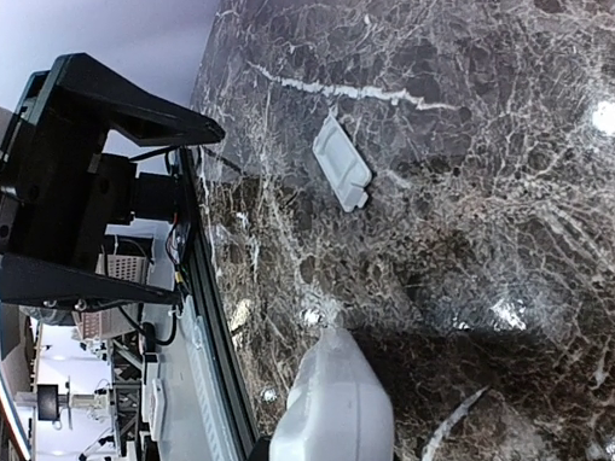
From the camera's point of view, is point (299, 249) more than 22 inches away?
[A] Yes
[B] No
B

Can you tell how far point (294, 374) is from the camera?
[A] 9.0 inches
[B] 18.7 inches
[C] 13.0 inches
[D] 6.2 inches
A

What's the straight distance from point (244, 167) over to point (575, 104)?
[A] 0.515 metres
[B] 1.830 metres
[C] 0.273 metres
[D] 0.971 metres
C

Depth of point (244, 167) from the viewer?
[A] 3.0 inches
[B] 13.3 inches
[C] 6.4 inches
B

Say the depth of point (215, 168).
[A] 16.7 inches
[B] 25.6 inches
A

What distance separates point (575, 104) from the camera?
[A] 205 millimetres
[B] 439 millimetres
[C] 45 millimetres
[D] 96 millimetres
D

